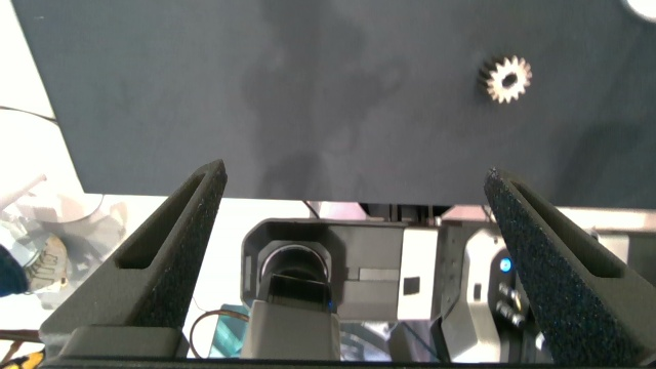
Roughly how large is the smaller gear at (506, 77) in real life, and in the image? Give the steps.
Physical span ≈ 4.4 cm
Edge pixels: (491, 62), (522, 93)
Apparent span = √((522 - 491)² + (93 - 62)²) = 44 px
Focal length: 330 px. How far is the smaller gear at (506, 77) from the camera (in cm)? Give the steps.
Depth = focal length × physical span / apparent span = 330 × 4.4 / 44 = 33.0 cm
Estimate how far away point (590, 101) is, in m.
0.357
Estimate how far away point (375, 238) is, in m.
0.483
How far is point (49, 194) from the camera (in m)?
1.280
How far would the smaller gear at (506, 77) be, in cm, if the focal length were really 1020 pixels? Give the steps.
Depth = focal length × physical span / apparent span = 1020 × 4.4 / 44 = 102.0 cm
